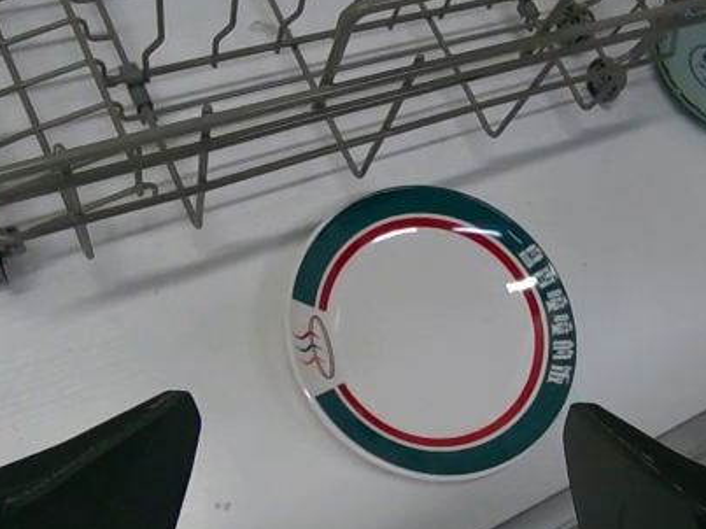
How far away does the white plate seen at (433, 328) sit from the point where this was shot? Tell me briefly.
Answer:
I'd estimate 46.1 cm.
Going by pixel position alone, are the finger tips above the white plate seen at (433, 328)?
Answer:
No.
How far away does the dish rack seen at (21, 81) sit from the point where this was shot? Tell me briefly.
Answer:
I'd estimate 41.4 cm.
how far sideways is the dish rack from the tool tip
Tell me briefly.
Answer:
22.9 cm to the left, roughly.
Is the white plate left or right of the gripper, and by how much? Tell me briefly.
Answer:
For the white plate: 2.3 cm to the right.
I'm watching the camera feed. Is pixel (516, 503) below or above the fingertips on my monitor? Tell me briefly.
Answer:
In the shot, pixel (516, 503) is below the fingertips.
